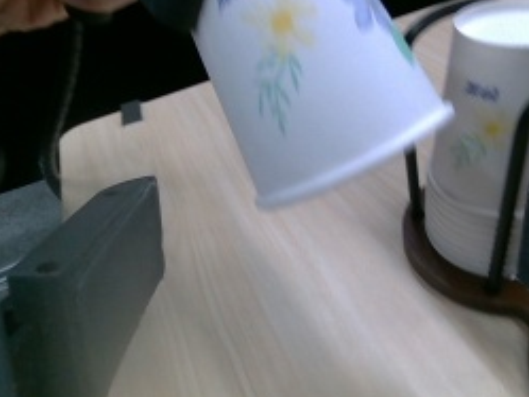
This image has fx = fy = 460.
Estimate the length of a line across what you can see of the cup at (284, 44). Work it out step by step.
Physical size ≈ 5.3 cm
Edges: (211, 73), (384, 7)
Size in pixels = √((384 - 211)² + (73 - 7)²) = 185 px
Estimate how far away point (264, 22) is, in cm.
12.3
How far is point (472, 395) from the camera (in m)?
0.205
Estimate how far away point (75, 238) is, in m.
0.070
